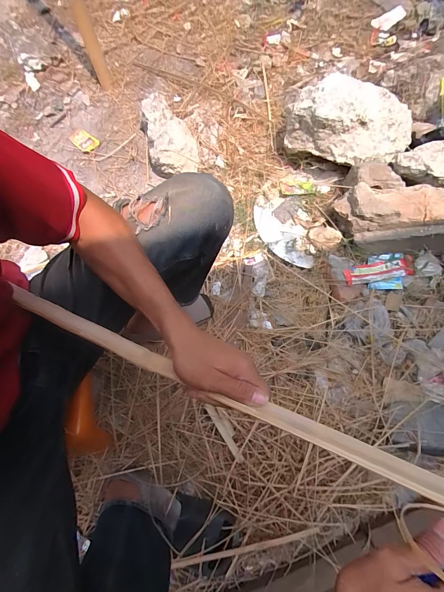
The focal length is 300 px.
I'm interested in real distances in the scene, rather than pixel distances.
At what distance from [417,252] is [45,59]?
1409 mm

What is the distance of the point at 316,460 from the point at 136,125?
116.4 centimetres

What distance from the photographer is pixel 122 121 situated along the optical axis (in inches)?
42.03

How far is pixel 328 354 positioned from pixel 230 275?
1.182ft

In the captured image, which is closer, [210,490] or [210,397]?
[210,397]

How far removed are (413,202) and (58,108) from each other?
1.213 m

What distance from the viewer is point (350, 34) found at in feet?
3.908

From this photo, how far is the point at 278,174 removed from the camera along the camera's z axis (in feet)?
3.317

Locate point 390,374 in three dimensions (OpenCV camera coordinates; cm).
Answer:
(44.8, 21.0, 79.9)

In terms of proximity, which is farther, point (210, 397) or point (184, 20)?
point (184, 20)

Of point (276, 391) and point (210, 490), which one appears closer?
point (210, 490)

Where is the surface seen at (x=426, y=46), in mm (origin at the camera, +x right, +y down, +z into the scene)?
(781, -952, 1145)

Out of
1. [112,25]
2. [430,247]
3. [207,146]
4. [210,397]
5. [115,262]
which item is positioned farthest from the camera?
[112,25]

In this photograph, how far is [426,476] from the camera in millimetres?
270

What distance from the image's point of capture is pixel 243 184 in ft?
3.321

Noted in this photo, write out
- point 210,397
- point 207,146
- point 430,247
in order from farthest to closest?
point 207,146, point 430,247, point 210,397

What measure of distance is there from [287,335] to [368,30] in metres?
1.294

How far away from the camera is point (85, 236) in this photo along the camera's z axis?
393 millimetres

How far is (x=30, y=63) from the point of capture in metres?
1.080

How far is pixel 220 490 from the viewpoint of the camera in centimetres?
65.9

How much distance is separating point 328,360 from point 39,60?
1.414 metres

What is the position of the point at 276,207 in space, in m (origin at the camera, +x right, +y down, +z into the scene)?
(0.175, -0.286, 0.968)

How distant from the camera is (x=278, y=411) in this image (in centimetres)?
32.1
